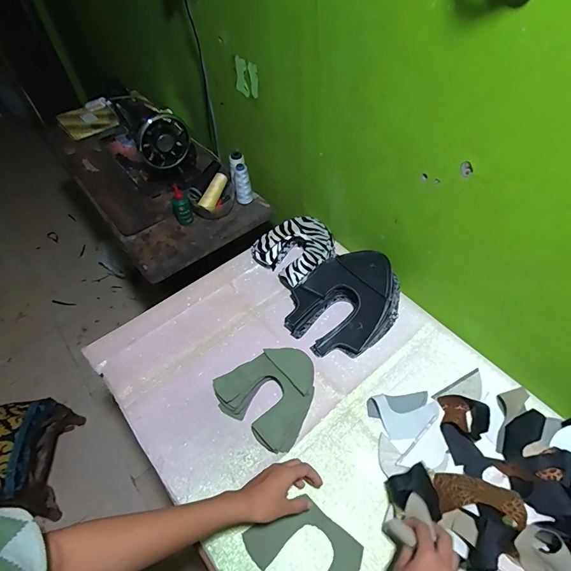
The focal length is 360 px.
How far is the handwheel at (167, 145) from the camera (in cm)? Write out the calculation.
Edge pixels: (163, 113), (163, 170)
Actual size ≈ 14.4 cm
Size in pixels = 170 − 113 = 57 px
Depth = focal length × actual size / size in pixels = 360 × 14.4 / 57 = 90.9 cm
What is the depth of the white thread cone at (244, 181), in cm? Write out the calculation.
Edge pixels: (239, 163), (246, 204)
Actual size ≈ 11.4 cm
Size in pixels = √((246 − 239)² + (204 − 163)²) = 42 px
Depth = focal length × actual size / size in pixels = 360 × 11.4 / 42 = 97.7 cm
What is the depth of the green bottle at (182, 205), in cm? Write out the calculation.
Edge pixels: (173, 184), (187, 225)
Actual size ≈ 11.2 cm
Size in pixels = √((187 − 173)² + (225 − 184)²) = 43 px
Depth = focal length × actual size / size in pixels = 360 × 11.2 / 43 = 93.8 cm
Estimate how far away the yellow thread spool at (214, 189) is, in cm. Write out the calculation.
Edge pixels: (224, 174), (204, 209)
Actual size ≈ 10.7 cm
Size in pixels = √((224 − 204)² + (209 − 174)²) = 40 px
Depth = focal length × actual size / size in pixels = 360 × 10.7 / 40 = 96.3 cm
